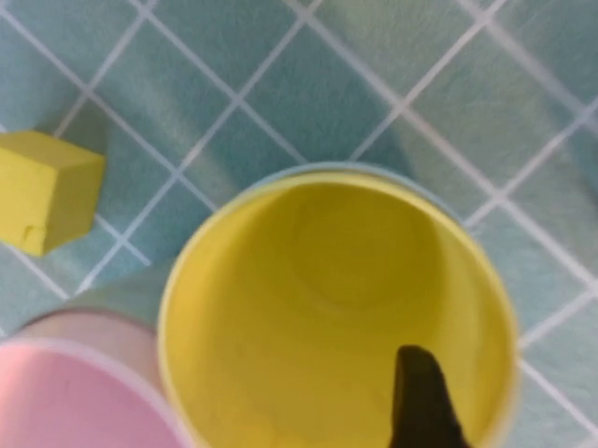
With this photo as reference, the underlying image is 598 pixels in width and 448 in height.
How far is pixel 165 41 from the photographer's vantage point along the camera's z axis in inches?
8.49

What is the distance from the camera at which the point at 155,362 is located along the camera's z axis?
137 mm

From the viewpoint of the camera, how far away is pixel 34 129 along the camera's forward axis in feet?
0.768

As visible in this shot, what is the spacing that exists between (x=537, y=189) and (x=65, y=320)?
16.0 cm

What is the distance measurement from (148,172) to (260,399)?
112mm

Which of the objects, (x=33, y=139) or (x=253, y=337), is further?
(x=33, y=139)

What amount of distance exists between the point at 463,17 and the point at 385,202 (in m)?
0.068

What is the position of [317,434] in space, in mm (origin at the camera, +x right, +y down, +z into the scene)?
(7, 55, 154)

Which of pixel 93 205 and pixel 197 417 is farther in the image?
pixel 93 205

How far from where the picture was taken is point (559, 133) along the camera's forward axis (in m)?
0.196

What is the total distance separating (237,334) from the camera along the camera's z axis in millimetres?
168

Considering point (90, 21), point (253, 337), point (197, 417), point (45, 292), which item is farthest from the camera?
point (45, 292)

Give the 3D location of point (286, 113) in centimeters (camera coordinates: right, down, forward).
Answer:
(-0.2, -4.5, 21.3)

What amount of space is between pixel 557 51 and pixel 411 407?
153 millimetres

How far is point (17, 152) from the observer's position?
202 millimetres

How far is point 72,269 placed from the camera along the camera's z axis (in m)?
0.246

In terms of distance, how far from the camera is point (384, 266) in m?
0.213

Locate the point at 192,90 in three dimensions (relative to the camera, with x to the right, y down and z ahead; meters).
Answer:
(-0.038, -0.055, 0.218)

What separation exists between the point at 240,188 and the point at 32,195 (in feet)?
0.246

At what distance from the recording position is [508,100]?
19.7cm

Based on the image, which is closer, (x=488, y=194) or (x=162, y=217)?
(x=488, y=194)

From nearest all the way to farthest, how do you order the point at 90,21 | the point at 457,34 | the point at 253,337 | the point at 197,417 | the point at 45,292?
the point at 197,417 < the point at 253,337 < the point at 457,34 < the point at 90,21 < the point at 45,292

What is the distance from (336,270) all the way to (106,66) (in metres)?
0.120
